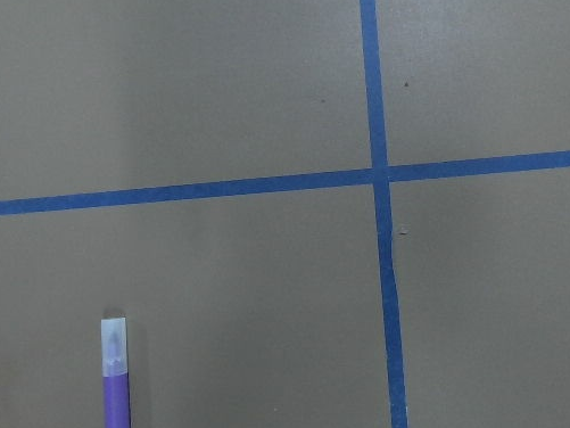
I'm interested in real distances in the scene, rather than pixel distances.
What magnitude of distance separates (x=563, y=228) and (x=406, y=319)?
111 millimetres

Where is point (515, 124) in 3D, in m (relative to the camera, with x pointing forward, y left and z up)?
(0.325, -0.145, 0.056)

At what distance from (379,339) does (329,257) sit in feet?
0.196

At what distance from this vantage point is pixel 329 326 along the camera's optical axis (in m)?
0.332

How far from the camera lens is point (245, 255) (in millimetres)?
343

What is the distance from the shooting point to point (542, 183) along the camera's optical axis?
12.60 inches

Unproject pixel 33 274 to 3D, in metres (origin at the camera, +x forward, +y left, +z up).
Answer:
(0.362, 0.171, -0.041)

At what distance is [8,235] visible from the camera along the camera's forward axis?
0.367 meters

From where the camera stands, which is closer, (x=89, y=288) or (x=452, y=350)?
(x=452, y=350)

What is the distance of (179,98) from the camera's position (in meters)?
0.356

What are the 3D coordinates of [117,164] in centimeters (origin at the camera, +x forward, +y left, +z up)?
(35.9, 11.3, 3.4)

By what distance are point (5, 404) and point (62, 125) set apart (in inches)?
7.57

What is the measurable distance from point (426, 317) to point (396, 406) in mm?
58

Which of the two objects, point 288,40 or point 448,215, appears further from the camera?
point 288,40

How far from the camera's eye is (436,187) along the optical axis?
32.9 centimetres

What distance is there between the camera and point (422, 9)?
1.108 ft

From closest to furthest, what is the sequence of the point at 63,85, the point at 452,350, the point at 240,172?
1. the point at 452,350
2. the point at 240,172
3. the point at 63,85

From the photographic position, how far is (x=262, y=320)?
33.8cm

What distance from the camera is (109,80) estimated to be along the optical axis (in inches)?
14.35

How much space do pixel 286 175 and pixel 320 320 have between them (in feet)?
0.313

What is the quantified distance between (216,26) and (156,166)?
4.06 inches

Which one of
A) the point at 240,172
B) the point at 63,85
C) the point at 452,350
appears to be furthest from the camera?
the point at 63,85
